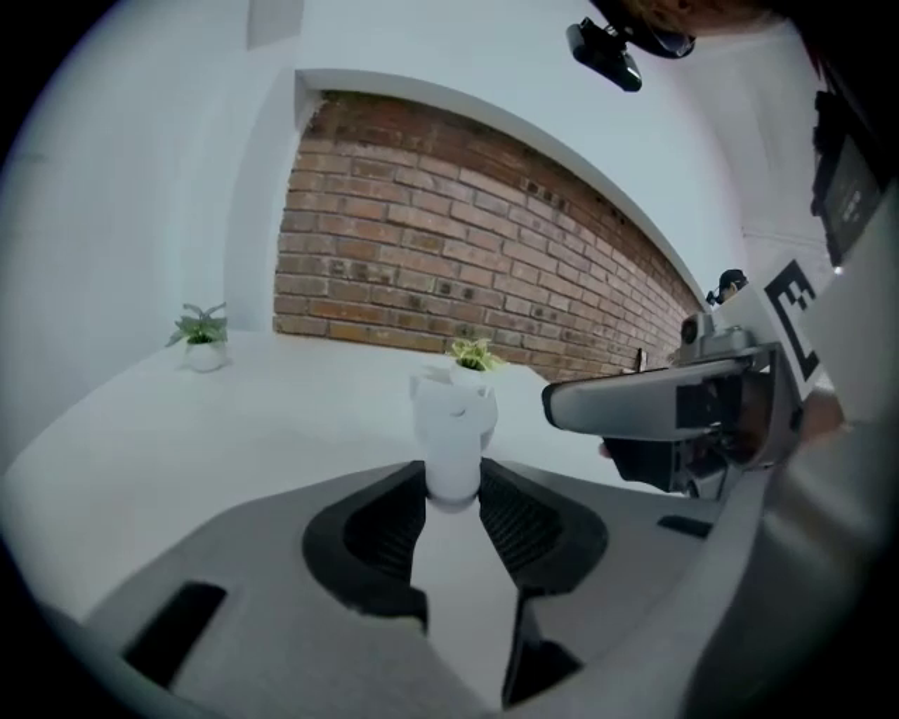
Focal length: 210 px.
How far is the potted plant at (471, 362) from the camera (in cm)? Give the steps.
Real size ≈ 7.8 cm
Endpoints: (454, 362), (504, 362)
Apparent size = 504 - 454 = 50 px
Distance from the camera = focal length × real size / apparent size = 210 × 7.8 / 50 = 32.8 cm
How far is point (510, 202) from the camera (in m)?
0.576
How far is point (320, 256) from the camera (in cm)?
50.0
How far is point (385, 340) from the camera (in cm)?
63.7
